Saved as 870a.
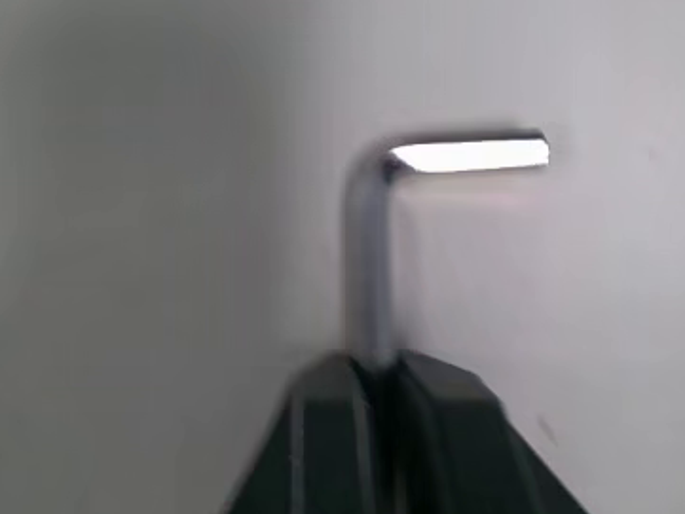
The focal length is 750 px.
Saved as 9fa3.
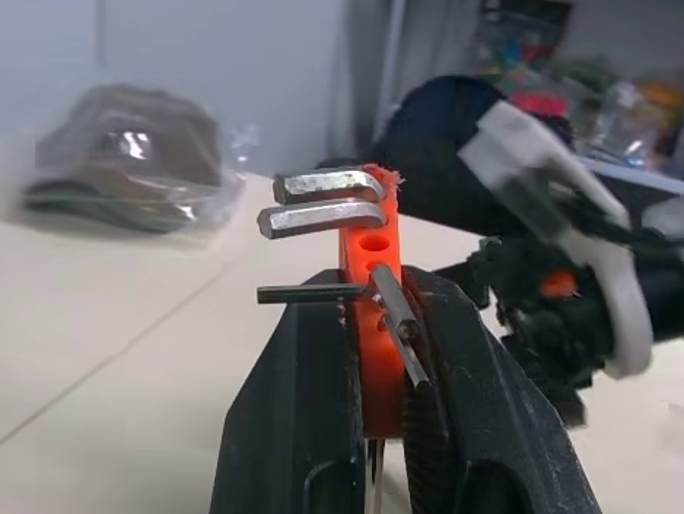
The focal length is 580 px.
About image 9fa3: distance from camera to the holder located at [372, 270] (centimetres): 8.5
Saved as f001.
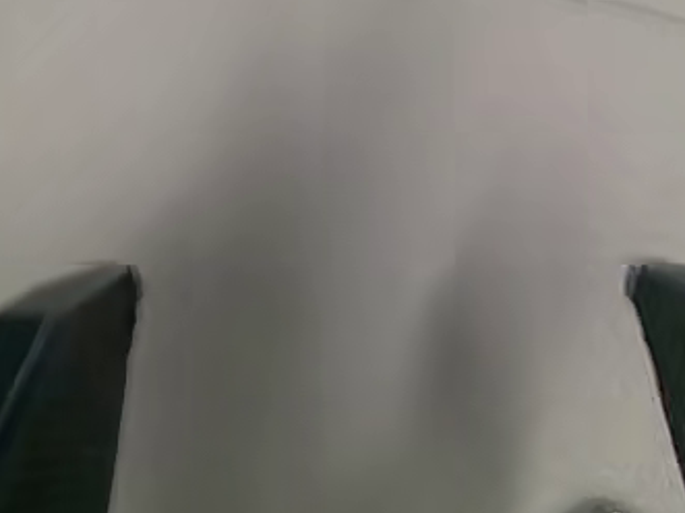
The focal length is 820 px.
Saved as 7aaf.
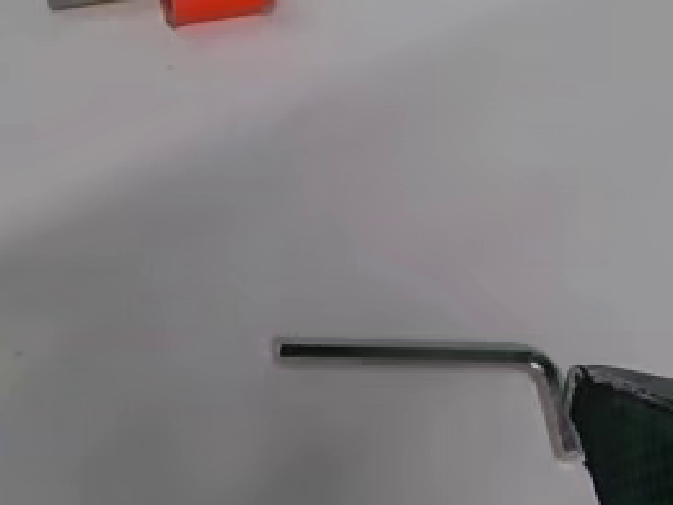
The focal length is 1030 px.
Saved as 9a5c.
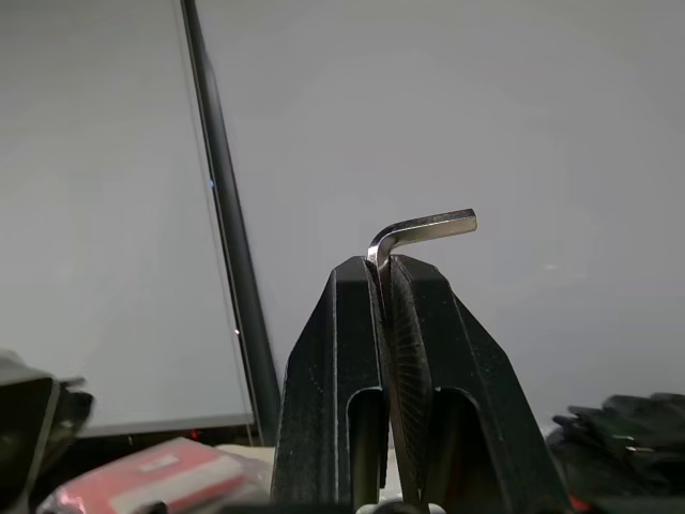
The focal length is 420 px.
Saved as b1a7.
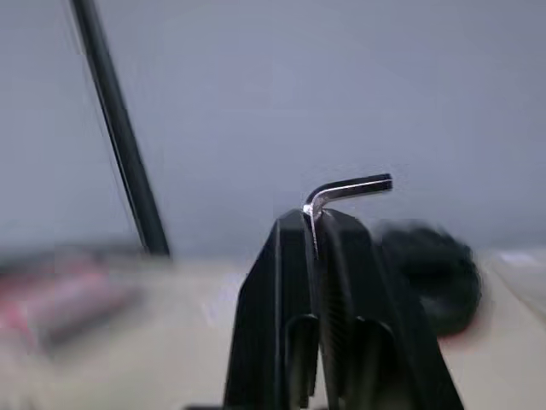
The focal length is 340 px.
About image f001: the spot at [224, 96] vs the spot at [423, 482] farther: spot at [224, 96]
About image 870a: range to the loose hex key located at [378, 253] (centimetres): 9.9
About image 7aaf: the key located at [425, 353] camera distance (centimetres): 22.3
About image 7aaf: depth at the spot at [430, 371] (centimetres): 22.2
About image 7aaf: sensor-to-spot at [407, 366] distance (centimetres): 22.2
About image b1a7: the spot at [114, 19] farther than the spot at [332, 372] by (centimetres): 67.1
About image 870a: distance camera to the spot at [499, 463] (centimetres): 7.0
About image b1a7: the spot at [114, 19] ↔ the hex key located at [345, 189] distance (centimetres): 84.0
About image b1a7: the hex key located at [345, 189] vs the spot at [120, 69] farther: spot at [120, 69]
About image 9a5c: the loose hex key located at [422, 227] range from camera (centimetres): 9.9
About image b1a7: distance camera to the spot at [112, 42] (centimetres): 75.0
